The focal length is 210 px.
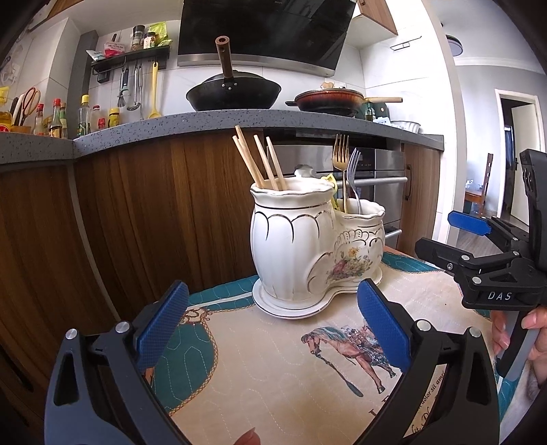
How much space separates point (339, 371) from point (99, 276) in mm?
544

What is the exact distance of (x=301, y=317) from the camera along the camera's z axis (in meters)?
0.211

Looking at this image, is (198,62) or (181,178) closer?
(181,178)

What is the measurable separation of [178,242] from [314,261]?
0.370 metres

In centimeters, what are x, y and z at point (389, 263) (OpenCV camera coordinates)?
(20.6, 6.7, 32.1)

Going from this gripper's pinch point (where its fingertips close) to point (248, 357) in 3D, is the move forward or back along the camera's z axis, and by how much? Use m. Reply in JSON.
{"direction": "forward", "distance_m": 0.050}

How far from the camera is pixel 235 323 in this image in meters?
0.226

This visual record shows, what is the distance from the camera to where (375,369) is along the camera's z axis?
0.147 meters

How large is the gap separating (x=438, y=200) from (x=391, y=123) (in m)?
0.513

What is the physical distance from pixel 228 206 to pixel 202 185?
0.078 m

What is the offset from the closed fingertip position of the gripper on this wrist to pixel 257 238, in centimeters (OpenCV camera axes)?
(-1.3, -2.1, 7.3)

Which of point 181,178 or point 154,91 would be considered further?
point 154,91

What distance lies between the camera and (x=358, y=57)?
110.0cm

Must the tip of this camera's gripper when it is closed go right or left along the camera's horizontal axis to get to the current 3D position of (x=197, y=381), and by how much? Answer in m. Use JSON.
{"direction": "left", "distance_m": 0.068}

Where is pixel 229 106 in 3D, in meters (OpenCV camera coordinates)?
(-0.139, -0.397, 0.622)

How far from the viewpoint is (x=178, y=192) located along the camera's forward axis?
42.9 cm

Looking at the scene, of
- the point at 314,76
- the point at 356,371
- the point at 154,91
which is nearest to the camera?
the point at 356,371

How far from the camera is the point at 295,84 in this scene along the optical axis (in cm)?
100.8

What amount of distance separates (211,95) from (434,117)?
45.20 inches

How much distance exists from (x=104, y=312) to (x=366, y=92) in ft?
5.970

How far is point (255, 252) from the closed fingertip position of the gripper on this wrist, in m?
0.085

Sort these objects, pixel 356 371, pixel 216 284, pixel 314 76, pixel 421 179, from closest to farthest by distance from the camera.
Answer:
pixel 356 371
pixel 216 284
pixel 421 179
pixel 314 76

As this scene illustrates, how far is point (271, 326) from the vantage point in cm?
22.3

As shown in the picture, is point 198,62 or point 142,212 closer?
point 142,212

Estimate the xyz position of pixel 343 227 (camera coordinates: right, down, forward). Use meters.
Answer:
(0.080, 0.003, 0.223)

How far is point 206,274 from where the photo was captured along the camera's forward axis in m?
0.507

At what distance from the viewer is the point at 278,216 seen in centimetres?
18.7
